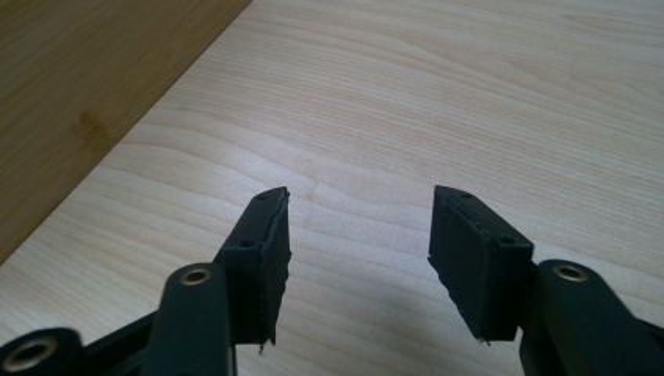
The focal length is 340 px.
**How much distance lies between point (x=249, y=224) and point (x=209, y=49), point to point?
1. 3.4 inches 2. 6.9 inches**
2. 6.9 inches

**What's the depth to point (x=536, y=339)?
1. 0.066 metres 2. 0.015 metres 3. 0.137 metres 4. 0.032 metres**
1. 0.066 metres

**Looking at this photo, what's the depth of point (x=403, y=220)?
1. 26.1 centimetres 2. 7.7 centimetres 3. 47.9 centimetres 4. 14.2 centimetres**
4. 14.2 centimetres

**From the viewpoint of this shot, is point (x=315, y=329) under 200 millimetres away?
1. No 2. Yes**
2. Yes

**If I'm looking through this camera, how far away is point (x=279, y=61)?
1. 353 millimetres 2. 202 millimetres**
2. 202 millimetres

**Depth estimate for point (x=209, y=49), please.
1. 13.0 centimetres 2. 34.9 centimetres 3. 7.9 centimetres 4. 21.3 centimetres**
4. 21.3 centimetres

